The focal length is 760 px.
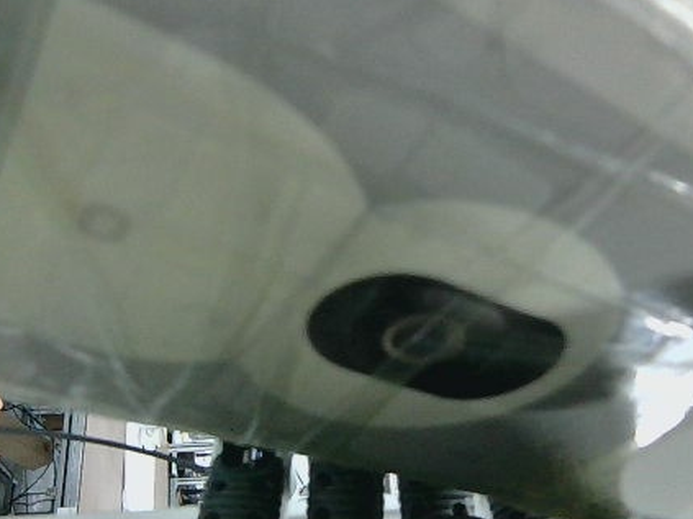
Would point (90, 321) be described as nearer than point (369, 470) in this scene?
Yes

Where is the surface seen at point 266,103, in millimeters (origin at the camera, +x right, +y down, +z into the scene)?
(-9, -18, 91)

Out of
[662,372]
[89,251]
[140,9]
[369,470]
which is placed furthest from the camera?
[369,470]

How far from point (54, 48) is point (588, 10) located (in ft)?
0.19

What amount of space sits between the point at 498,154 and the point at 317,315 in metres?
0.04

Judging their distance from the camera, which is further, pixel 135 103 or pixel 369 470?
pixel 369 470

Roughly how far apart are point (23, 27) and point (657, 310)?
94mm

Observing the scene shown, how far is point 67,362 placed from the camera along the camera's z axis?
0.388ft

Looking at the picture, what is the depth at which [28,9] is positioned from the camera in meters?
0.08

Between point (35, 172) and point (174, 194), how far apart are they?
1.7 cm

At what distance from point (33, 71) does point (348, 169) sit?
0.125ft

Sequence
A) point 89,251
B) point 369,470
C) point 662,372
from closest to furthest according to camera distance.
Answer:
1. point 89,251
2. point 662,372
3. point 369,470

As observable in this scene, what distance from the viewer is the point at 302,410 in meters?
0.13

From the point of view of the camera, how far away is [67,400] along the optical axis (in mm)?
124

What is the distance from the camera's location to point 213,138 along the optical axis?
0.306 ft

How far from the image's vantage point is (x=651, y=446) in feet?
0.36

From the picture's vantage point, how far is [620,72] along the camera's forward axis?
0.297 feet

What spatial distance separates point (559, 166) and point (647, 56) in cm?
1.6

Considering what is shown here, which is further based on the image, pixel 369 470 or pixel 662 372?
pixel 369 470

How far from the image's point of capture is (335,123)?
3.71 inches

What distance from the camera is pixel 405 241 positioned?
10.6cm

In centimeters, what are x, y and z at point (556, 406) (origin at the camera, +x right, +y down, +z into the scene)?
(3.6, 2.5, 12.9)

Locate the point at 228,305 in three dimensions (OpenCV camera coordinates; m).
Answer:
(-0.017, 0.007, 0.112)
